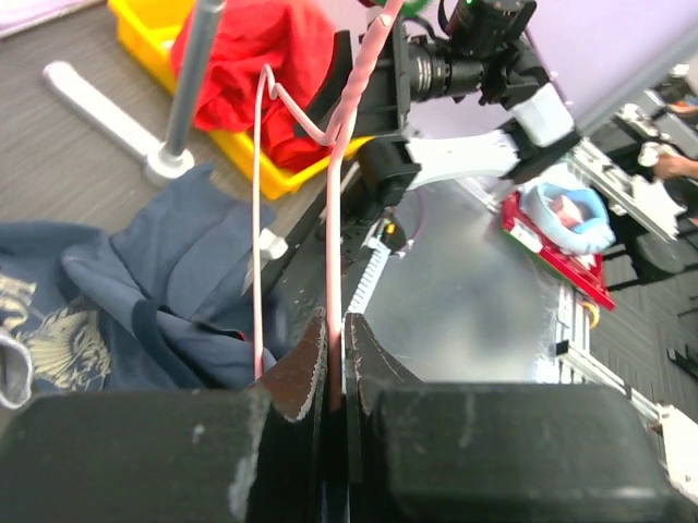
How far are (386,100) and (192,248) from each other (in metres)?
0.262

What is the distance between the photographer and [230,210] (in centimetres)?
52.5

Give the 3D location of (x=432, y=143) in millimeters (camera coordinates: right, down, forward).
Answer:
(119, -175, 620)

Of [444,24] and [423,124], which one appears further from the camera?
[423,124]

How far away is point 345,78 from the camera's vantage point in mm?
443

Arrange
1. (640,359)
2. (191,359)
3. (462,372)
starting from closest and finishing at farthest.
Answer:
1. (191,359)
2. (462,372)
3. (640,359)

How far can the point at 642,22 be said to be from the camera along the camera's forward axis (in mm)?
640

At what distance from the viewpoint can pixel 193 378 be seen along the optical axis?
1.362ft

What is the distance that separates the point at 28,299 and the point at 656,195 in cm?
151.9

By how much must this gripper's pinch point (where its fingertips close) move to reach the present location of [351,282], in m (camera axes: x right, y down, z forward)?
(0.006, 0.010, 0.483)

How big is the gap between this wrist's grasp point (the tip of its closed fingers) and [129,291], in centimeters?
32.8

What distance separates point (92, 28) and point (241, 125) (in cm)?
28.2

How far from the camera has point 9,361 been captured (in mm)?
373

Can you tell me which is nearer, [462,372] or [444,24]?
[444,24]

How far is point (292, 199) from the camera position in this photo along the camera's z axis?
65.4cm

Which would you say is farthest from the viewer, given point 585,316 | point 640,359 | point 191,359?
point 640,359

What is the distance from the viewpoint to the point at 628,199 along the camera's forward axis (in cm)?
124.5

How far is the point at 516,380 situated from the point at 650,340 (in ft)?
8.148

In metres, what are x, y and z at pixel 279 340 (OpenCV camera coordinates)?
(-0.088, 0.096, 0.535)

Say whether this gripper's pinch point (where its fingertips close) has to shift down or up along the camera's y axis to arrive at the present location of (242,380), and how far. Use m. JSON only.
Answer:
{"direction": "down", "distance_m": 0.101}

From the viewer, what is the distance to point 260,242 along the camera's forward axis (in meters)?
0.564

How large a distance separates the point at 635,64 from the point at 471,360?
543 mm

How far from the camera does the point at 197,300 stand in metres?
0.473

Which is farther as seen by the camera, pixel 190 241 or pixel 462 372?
pixel 462 372

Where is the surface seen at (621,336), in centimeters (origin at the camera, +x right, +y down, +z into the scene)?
(157.3, 42.0, 245.9)

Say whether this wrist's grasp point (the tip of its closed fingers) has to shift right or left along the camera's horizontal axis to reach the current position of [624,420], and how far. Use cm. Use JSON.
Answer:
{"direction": "right", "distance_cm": 2.5}

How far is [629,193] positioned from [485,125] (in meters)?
0.712
